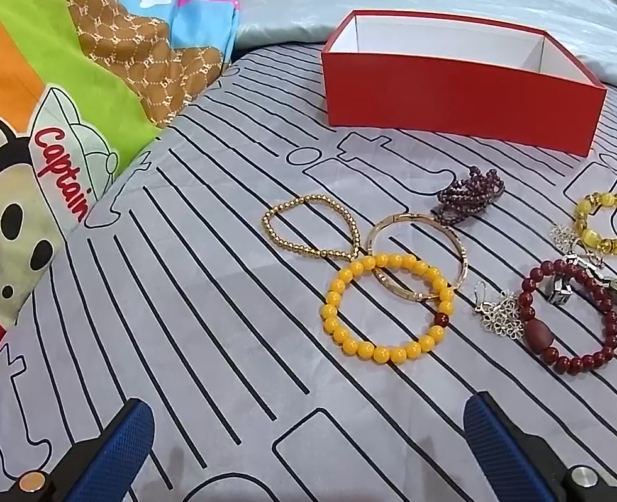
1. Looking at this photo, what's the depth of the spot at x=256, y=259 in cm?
21.8 centimetres
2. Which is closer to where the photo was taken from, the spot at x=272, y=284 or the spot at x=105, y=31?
the spot at x=272, y=284
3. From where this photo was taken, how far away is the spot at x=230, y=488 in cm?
13.3 centimetres
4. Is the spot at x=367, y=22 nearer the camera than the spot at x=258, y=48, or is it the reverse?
the spot at x=367, y=22
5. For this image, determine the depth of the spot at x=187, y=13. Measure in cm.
48.6 centimetres
